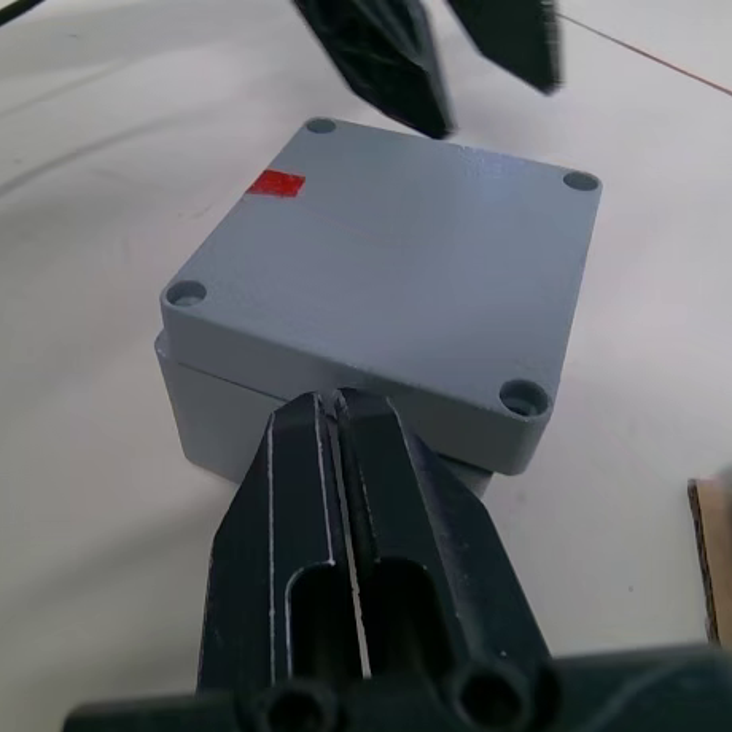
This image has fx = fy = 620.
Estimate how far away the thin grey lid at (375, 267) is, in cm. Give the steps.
Real span ≈ 6.8 cm
Edge pixels: (225, 217), (568, 331)
Span in the image = √((568 − 225)² + (331 − 217)²) = 361 px
Depth = focal length × real span ÷ span in the image = 620 × 6.8 ÷ 361 = 11.7 cm
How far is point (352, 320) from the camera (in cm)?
10.7
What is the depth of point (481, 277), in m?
0.113
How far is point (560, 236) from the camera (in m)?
0.121
